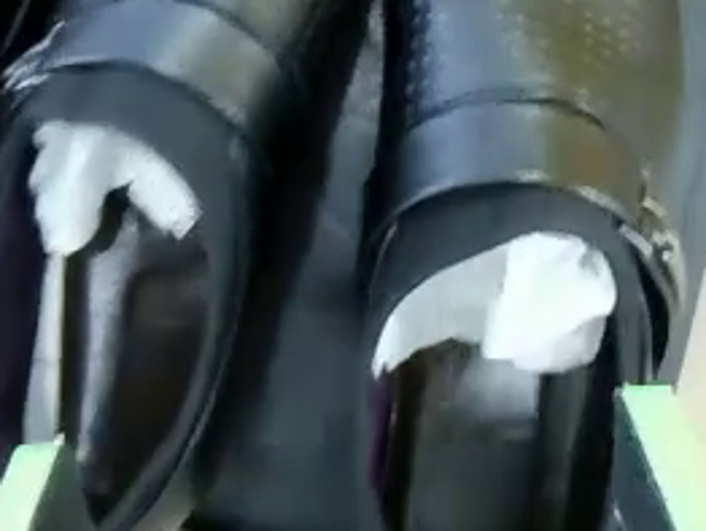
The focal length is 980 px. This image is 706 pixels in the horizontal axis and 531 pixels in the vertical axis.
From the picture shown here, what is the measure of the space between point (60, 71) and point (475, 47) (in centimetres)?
9.0

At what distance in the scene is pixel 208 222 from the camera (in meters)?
0.203

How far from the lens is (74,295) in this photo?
0.264 meters

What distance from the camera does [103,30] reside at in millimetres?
207

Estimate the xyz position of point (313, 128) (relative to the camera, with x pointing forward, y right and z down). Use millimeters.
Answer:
(250, -10, -35)

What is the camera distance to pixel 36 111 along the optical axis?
0.201m

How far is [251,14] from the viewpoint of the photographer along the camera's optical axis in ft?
0.713

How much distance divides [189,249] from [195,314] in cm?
1.8

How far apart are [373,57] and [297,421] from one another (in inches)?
4.48

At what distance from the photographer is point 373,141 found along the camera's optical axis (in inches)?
11.52

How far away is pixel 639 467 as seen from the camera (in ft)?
0.402

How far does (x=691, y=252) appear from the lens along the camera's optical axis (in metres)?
0.285

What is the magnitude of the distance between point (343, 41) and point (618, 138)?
89mm

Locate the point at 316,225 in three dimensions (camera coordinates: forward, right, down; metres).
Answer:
(0.297, -0.011, -0.012)

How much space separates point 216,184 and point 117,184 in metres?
0.058

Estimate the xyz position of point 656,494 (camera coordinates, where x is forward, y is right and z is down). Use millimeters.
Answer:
(115, 37, 29)

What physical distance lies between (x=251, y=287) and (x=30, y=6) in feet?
0.430

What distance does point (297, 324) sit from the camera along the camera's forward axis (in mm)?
300
